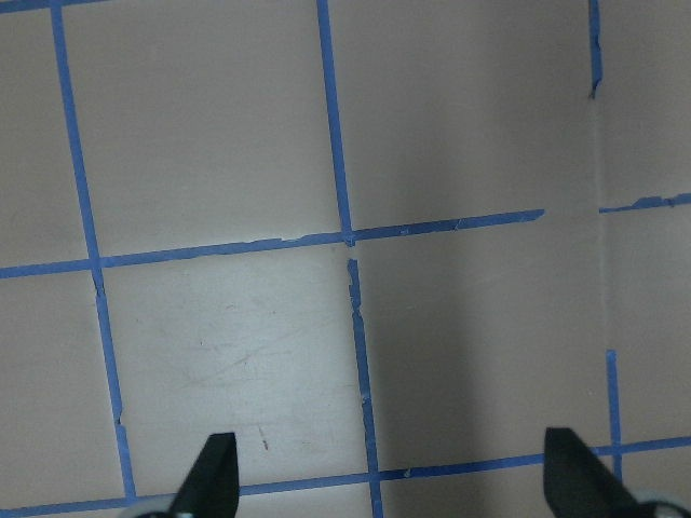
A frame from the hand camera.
### So how far away from us is point (x=322, y=218) in this picture (centimetres)? Answer in JSON.
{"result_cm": 47.2}

### Find out if point (x=100, y=328) is farther than 20 centimetres from the camera
Answer in JSON.
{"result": true}

### how far is it point (x=586, y=196) to point (x=23, y=167)
I need it in centimetres. Answer in JSON.
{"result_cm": 52.9}

